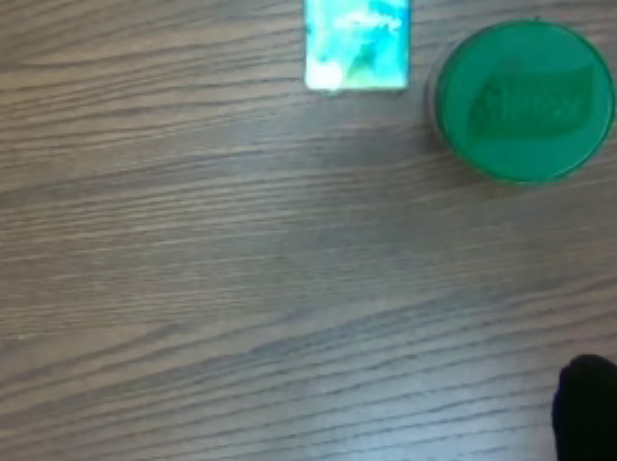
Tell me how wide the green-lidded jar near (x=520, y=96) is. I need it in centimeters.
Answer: Close to 6.4 centimeters.
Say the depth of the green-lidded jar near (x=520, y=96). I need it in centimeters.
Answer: Around 28.3 centimeters.
